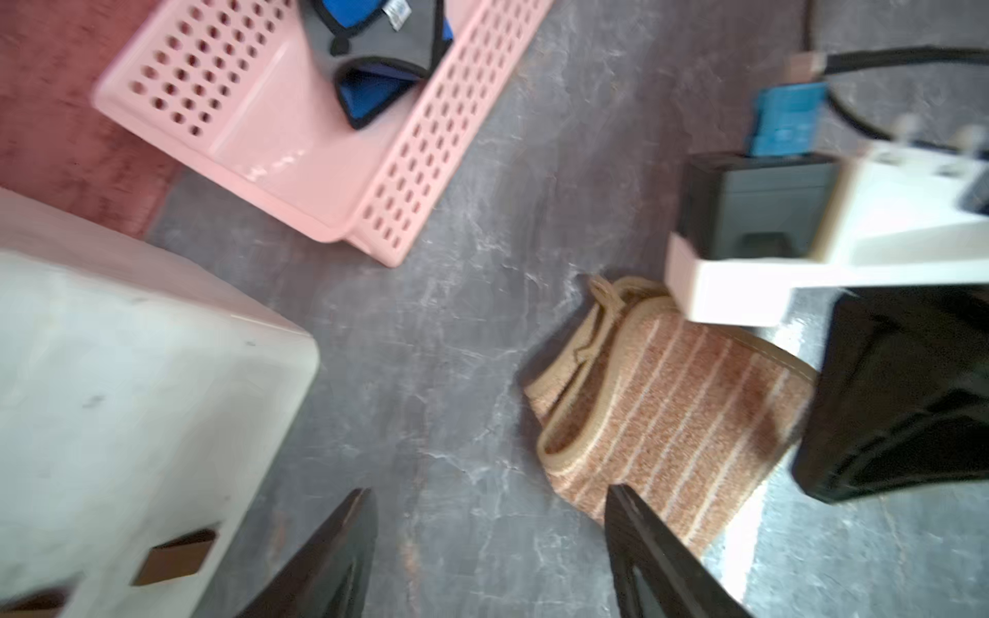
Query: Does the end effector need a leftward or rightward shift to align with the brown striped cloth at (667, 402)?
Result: right
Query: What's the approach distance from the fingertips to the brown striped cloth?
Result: ~4.0 inches
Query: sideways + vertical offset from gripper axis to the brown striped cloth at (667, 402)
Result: 4.3 inches to the right and 2.3 inches down
